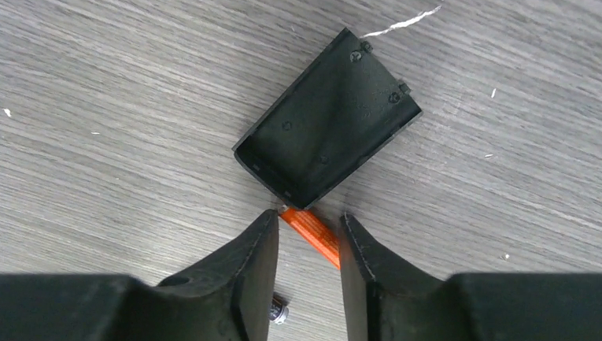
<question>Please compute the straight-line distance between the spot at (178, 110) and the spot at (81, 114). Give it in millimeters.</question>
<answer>About 42 millimeters</answer>
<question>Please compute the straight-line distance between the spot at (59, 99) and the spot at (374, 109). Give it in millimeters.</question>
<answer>About 125 millimeters</answer>
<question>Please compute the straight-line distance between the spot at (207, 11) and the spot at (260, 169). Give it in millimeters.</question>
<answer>About 59 millimeters</answer>
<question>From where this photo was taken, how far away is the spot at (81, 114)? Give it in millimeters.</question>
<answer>About 142 millimeters</answer>
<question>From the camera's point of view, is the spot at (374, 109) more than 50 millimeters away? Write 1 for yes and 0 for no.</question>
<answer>1</answer>
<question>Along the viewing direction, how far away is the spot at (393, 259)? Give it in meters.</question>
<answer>About 0.088 meters</answer>
